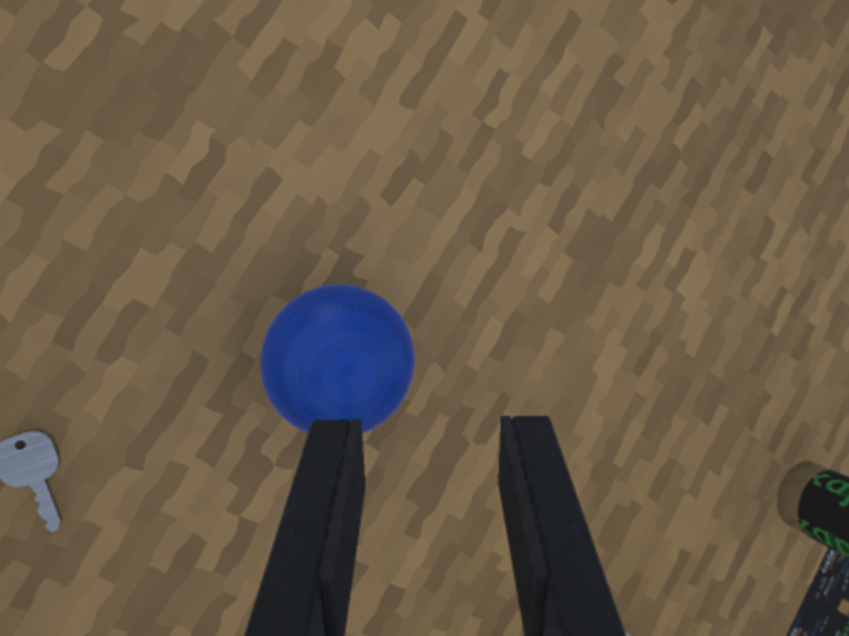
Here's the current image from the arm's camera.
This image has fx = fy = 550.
Question: Distance the end effector must still advance to come level with the key at x=31, y=468? Give it in mm. No need to be exact. Digits only.
Answer: 92

Question: Distance the end effector must still advance to come level with the ball at x=337, y=358? Give it in mm. No need to be exact. Digits only.
Answer: 84

Question: Distance the end effector must still advance to come level with pixel x=164, y=191? Give it in mm. No need to be exact. Digits only.
Answer: 144

Question: Distance the end effector must still advance to come level with pixel x=609, y=540? Give it in mm. No need to be exact. Digits only.
Answer: 150

Question: Distance the end effector must still advance to come level with pixel x=74, y=233? Give it in mm. No need to be exact. Digits only.
Answer: 129

